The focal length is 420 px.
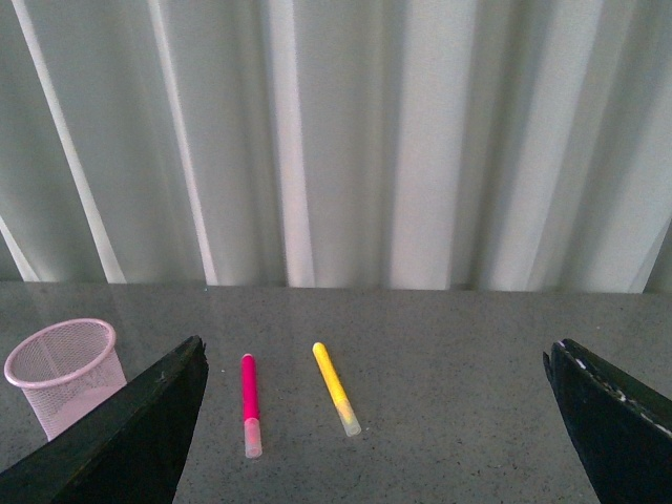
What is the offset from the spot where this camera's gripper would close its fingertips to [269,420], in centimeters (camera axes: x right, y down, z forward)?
(-7.8, 14.7, 33.3)

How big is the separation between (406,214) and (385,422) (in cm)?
29.4

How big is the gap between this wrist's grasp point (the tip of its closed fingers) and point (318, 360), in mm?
411

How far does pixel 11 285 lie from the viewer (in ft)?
2.209

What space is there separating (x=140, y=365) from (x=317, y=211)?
0.304 metres

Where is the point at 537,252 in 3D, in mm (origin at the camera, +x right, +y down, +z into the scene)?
(296, -7, 614)

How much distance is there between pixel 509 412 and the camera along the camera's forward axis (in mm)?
439

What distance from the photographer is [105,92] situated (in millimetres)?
539

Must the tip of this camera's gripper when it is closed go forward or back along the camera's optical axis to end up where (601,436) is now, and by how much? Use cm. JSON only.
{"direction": "back", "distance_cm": 1.9}

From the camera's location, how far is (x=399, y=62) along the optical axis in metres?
0.509

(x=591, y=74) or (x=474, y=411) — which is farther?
(x=591, y=74)

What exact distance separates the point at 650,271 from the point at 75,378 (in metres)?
0.772

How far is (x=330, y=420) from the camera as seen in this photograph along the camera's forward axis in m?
0.432

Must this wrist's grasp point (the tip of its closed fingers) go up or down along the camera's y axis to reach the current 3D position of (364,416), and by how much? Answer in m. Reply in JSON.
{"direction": "down", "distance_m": 0.145}

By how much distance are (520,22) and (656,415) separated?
1.801 ft

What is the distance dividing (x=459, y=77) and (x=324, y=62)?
0.161m

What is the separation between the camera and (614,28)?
482 millimetres

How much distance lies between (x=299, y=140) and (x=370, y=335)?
0.270 metres

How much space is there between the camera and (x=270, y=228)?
0.663 m

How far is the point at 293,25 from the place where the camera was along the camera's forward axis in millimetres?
464

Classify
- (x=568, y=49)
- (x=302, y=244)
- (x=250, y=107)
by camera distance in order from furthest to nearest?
1. (x=302, y=244)
2. (x=250, y=107)
3. (x=568, y=49)

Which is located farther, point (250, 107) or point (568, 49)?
point (250, 107)

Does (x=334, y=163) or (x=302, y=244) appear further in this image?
(x=302, y=244)

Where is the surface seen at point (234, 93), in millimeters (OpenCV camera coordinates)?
(-133, -214, 545)

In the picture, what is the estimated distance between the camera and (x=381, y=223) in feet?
2.134

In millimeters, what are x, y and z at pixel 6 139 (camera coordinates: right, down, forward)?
(-447, -160, 561)

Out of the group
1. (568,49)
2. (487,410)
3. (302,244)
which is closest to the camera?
(487,410)
